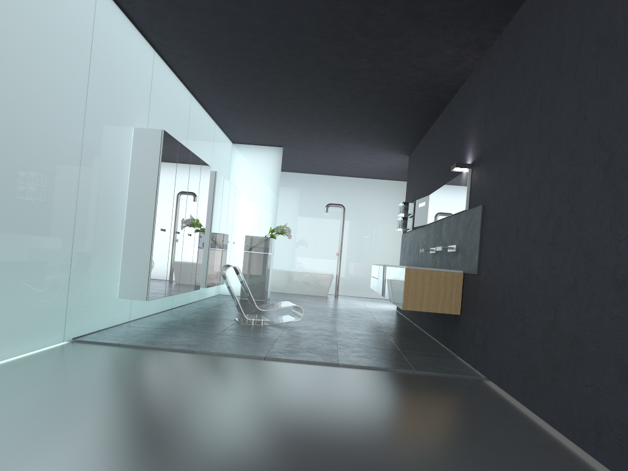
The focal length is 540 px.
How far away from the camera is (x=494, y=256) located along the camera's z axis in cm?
567

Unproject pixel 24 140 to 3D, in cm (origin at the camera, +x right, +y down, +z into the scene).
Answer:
(-246, -91, 463)

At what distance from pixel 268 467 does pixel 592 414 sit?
2.04 metres

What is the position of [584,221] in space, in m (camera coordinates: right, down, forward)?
(1.84, -0.17, 3.70)

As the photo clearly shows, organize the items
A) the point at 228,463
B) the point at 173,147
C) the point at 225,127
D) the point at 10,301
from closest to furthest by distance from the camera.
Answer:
the point at 228,463 < the point at 10,301 < the point at 173,147 < the point at 225,127

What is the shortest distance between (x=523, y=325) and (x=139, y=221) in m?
4.77

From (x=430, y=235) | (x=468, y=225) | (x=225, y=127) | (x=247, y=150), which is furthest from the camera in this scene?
(x=247, y=150)

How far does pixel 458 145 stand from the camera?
787cm

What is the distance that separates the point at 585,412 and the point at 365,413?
1462 millimetres

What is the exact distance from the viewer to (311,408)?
13.0 feet

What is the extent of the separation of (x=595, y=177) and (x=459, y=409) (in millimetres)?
2020

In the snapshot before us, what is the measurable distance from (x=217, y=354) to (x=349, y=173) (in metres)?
11.7

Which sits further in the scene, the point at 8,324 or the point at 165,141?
the point at 165,141

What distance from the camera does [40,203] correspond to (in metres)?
4.96

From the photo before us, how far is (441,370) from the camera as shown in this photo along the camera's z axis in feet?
19.2

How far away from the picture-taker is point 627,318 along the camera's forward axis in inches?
121

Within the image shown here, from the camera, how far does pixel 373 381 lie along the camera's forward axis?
5068 mm

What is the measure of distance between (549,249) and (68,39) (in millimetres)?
4749

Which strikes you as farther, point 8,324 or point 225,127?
point 225,127

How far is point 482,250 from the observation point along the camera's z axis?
6.15 m

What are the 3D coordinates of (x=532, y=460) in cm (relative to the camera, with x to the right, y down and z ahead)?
(131, 128, 325)

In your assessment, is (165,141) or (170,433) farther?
(165,141)

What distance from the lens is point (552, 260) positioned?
4185 mm
